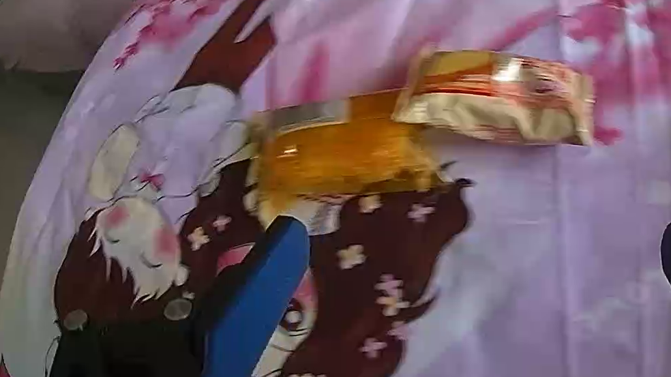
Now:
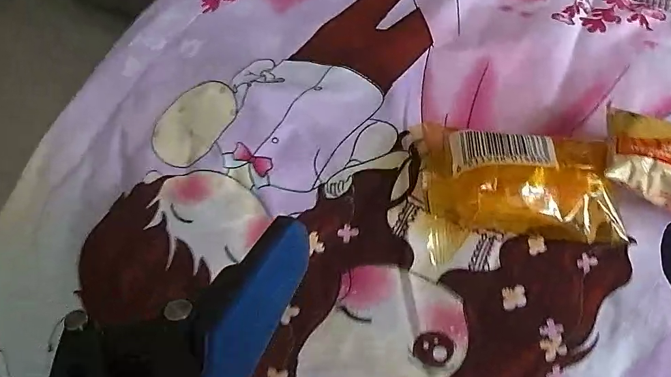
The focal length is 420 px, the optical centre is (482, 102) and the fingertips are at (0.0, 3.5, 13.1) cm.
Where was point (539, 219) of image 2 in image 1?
[356, 177]
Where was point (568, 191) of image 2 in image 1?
[369, 144]
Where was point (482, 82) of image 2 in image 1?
[317, 63]
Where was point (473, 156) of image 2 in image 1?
[275, 129]
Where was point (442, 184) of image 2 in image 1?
[262, 161]
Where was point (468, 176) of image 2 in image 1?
[275, 149]
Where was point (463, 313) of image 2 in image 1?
[312, 278]
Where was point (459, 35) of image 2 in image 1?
[303, 25]
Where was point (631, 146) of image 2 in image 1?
[426, 85]
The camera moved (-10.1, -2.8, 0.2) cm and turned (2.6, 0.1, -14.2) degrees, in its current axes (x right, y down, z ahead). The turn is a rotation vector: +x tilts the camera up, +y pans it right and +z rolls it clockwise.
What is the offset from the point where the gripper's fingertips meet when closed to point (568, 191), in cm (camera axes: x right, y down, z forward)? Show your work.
Match in image 1: (369, 144)
Lens distortion: small
With the camera's turn undone = (369, 144) rotated by (-2.6, -0.1, 14.2) degrees = (359, 134)
Disparity in x = 359 − 568 = -209 px
Pixels from centre = 359 − 482 = -123 px
Depth = (focal length × move right − pixels from centre × move ahead) ÷ disparity = (420 × (-10.1) − (-123) × 0.2) ÷ (-209) = (-4242 − (-24.6)) ÷ (-209) = -4217.4 ÷ (-209) = 20.2 cm
Right of the camera = (x − centre x) × depth ÷ focal length = (568 − 482) × 20.2 ÷ 420 = 4.1 cm
Down from the camera = (y − centre y) × depth ÷ focal length = (191 − 102) × 20.2 ÷ 420 = 4.3 cm
From the fingertips = (right, down, depth) − fingertips = (4.1, 4.3, 20.2) − (0.0, 3.5, 13.1) = (4.1, 0.8, 7.1) cm
Would the fingertips close on that exact spot? no
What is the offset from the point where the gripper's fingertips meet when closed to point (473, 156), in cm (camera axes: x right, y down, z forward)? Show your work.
Match in image 1: (275, 129)
Lens distortion: too large to triangulate
Depth by eye ≈ 19.1 cm
Right of the camera = (x − centre x) × depth ÷ focal length = (473 − 482) × 19.1 ÷ 420 = -0.4 cm
Down from the camera = (y − centre y) × depth ÷ focal length = (156 − 102) × 19.1 ÷ 420 = 2.5 cm
From the fingertips = (right, down, depth) − fingertips = (-0.4, 2.5, 19.1) − (0.0, 3.5, 13.1) = (-0.4, -1.0, 6.0) cm
Would the fingertips close on that exact spot? no
